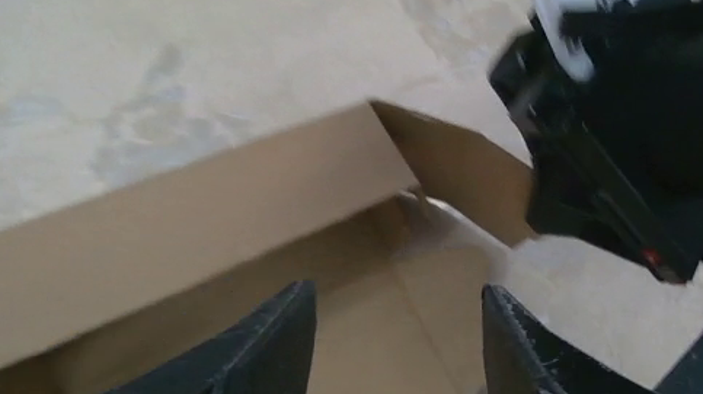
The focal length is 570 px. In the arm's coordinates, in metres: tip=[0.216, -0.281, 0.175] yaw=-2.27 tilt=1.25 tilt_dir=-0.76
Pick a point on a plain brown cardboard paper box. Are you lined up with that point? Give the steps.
Plain brown cardboard paper box: pixel (80, 297)
Where the gripper would land if lowered vertically: (356, 370)
Offset right in the picture ~ -0.105 m
Offset up in the picture ~ 0.013 m
Picture right, in the arm's axes = (cos(yaw), sin(yaw)) = (cos(-2.27), sin(-2.27)) = (-0.644, -0.765)
Picture up, in the arm's axes = (-sin(yaw), cos(yaw)) = (0.765, -0.644)
Move = offset right * picture right + offset up * picture up = -0.105 * (-0.644, -0.765) + 0.013 * (0.765, -0.644) = (0.078, 0.072) m
New position = tip + move = (0.216, -0.281) + (0.078, 0.072) = (0.294, -0.209) m
Distance to move = sqrt(0.078**2 + 0.072**2) = 0.106 m
Lined up (within 0.02 m)? 0.106 >= 0.02, so no
